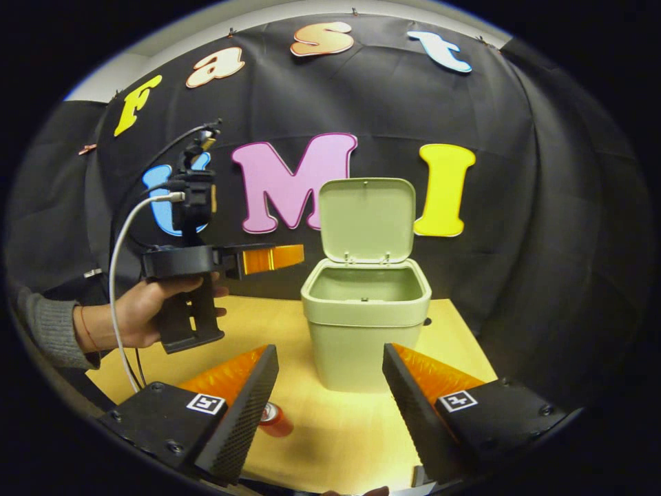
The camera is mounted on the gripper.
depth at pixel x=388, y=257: 0.480 m.
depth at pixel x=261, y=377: 0.098 m.
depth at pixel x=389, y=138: 0.505 m.
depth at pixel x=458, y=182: 0.527 m.
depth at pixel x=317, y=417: 0.306 m.
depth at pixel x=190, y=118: 0.478 m.
